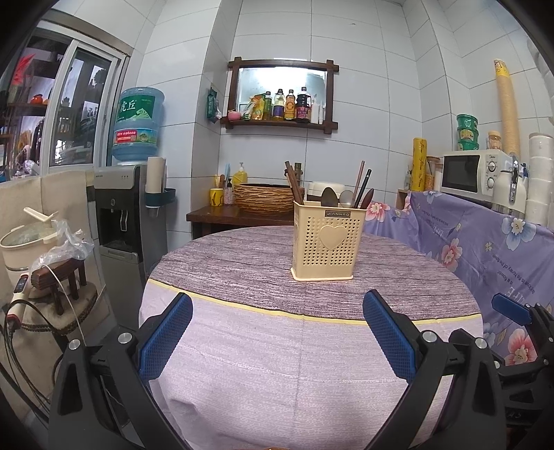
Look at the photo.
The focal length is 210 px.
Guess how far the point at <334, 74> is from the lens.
115.5 cm
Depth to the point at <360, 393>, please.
16.7 cm
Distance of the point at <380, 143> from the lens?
126.2 cm
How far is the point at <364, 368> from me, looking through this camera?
20.3 cm
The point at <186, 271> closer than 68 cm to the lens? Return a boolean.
true
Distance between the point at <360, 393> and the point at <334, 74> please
164.9 cm
